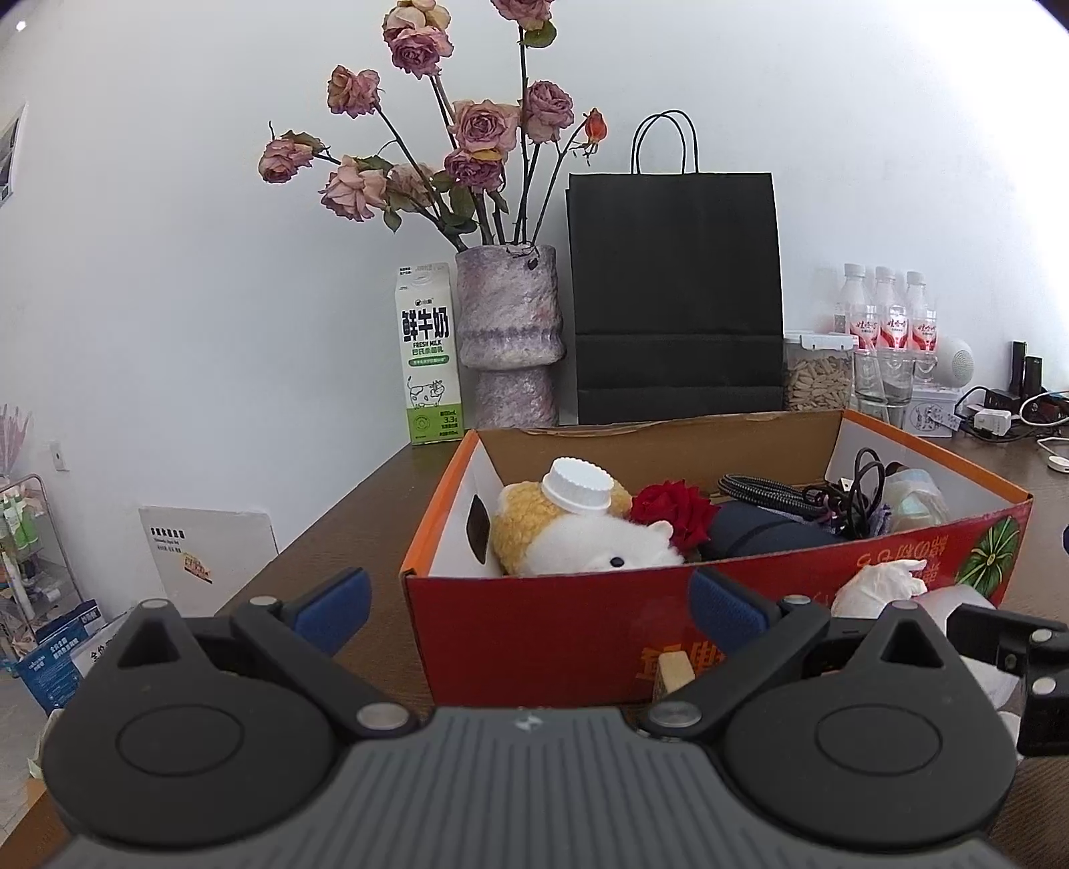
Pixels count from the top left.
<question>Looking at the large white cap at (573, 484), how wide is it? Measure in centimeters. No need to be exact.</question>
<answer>Roughly 4 centimeters</answer>
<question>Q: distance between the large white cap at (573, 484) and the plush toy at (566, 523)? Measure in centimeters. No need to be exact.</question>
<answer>Roughly 2 centimeters</answer>
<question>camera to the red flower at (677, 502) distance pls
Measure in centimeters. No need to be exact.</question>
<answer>Roughly 28 centimeters</answer>
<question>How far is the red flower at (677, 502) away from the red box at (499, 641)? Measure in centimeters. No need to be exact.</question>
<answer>Roughly 15 centimeters</answer>
